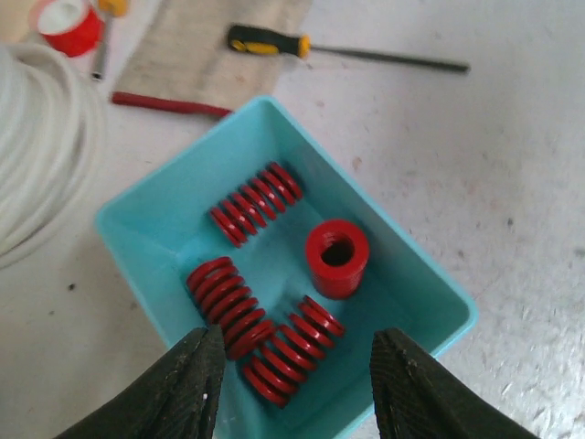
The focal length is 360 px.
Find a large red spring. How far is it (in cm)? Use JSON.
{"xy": [257, 201], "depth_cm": 20.8}
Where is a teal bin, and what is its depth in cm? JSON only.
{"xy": [157, 229], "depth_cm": 19.8}
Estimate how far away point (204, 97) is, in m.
0.27
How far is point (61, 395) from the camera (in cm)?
21.2
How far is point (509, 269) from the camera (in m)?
0.21
